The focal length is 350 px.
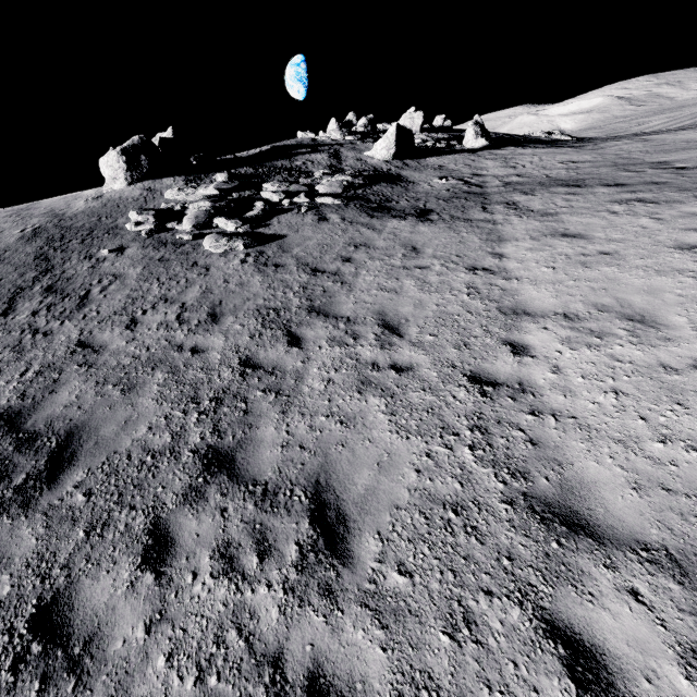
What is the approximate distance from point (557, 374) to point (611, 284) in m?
2.95

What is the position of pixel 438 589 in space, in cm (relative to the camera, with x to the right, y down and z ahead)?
(83, 223, 322)

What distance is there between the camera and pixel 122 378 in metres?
6.62

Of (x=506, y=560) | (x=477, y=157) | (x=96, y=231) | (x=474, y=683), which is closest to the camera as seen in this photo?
(x=474, y=683)

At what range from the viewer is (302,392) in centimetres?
586

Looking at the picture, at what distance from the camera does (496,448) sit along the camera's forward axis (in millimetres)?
4371

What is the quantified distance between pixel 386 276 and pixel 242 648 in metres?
7.75

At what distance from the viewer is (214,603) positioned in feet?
11.2

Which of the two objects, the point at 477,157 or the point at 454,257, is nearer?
the point at 454,257

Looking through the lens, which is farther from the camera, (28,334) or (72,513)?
(28,334)

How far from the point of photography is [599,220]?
953 cm

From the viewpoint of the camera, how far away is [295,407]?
5570 mm

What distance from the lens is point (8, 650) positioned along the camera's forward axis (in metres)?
3.26

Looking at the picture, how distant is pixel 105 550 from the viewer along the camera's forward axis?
156 inches

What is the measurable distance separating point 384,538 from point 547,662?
5.16 ft

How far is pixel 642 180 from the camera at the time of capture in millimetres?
11953

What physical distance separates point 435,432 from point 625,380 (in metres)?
2.73

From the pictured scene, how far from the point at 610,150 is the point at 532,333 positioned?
799 inches

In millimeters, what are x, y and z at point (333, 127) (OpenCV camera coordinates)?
(-1988, -29821, 47125)

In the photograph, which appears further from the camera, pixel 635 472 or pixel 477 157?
pixel 477 157

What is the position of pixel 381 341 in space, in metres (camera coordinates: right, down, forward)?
(0.64, -0.14, 6.70)

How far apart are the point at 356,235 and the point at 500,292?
5925mm

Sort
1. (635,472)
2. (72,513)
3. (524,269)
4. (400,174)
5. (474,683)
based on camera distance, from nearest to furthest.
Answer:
(474,683)
(635,472)
(72,513)
(524,269)
(400,174)
